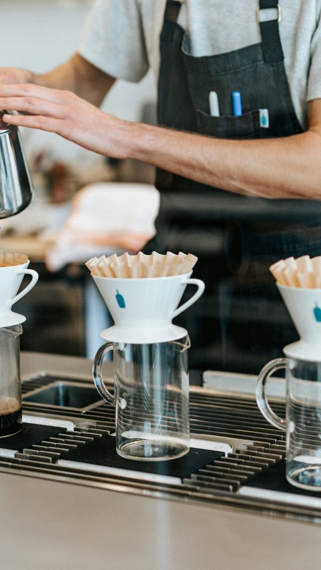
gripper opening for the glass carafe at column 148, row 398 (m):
0.1
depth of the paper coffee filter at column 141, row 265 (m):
1.3
